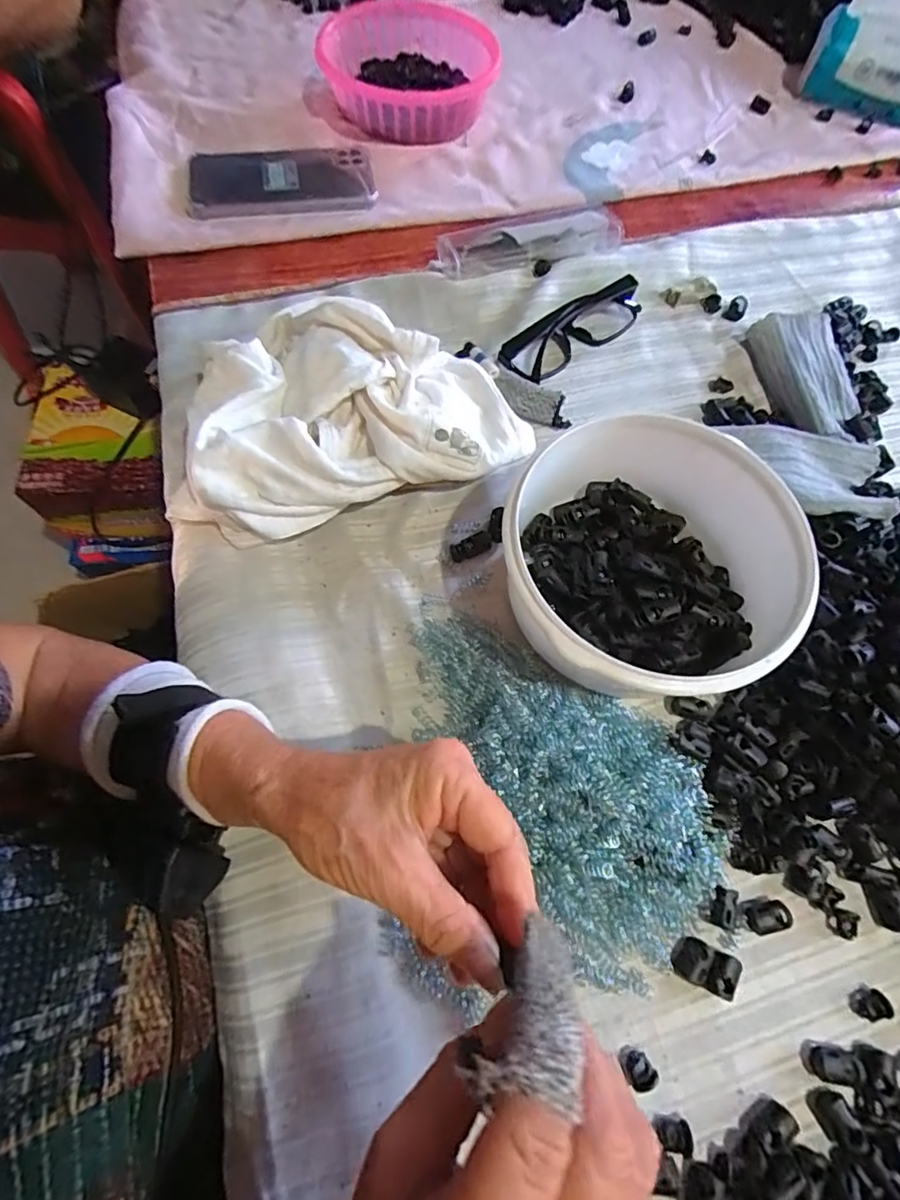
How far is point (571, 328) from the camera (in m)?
0.408
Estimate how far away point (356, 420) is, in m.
0.336
